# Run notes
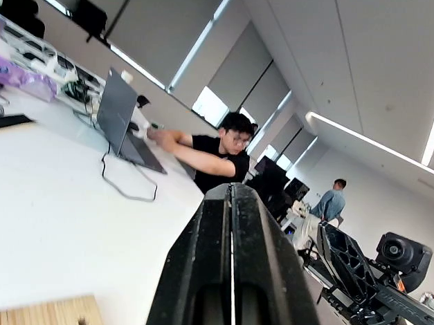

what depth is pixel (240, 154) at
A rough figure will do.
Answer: 1151 mm
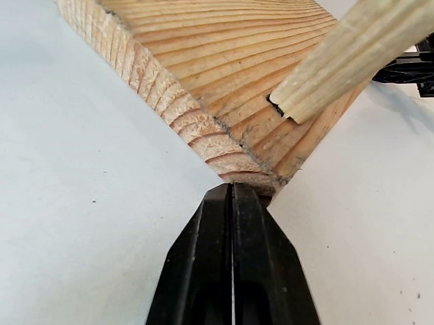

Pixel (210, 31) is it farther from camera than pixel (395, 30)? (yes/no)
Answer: yes
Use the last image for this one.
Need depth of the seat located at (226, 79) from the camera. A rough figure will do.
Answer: 103 mm
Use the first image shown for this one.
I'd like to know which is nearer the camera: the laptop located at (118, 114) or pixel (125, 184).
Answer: pixel (125, 184)
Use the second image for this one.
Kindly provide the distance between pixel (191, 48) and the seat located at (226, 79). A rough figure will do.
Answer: 23 mm
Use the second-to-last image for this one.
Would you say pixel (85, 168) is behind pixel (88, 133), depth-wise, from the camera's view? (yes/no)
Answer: no
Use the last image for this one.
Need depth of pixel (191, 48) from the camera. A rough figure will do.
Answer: 106 mm
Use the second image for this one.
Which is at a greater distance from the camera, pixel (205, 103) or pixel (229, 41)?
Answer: pixel (229, 41)
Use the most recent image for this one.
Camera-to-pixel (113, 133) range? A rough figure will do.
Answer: 98 mm
